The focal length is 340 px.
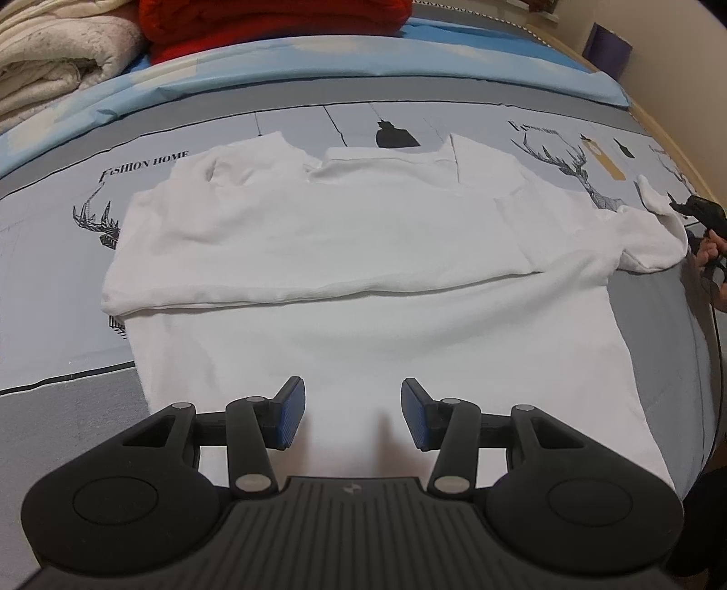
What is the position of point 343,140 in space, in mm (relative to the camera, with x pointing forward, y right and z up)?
(380, -15, 201)

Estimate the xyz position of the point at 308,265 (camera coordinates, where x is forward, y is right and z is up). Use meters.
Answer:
(0.288, -0.040, 0.034)

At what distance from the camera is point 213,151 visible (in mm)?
339

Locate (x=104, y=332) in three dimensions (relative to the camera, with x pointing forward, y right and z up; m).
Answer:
(0.235, -0.218, -0.024)

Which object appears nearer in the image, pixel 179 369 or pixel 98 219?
pixel 179 369

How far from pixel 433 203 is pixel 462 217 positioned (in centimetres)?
3.4

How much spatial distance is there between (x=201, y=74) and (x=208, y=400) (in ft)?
1.664

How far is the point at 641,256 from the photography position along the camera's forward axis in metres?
0.356

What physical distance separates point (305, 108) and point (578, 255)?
402 millimetres

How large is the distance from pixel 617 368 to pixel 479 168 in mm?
292

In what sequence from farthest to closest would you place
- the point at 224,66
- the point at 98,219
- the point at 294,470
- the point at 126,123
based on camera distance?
the point at 224,66 → the point at 126,123 → the point at 98,219 → the point at 294,470

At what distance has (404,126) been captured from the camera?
0.412m

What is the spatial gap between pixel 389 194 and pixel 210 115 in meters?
0.282

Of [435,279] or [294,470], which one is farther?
[435,279]

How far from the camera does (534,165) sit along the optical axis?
416 millimetres

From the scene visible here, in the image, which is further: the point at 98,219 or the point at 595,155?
the point at 595,155

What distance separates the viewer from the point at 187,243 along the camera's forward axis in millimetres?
284

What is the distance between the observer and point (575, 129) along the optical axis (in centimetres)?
51.8

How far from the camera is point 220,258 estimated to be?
0.281 m

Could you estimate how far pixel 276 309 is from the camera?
26.7cm

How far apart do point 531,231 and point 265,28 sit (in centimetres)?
62.4

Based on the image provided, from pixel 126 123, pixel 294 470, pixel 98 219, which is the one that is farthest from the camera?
pixel 126 123

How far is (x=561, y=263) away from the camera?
1.072 ft
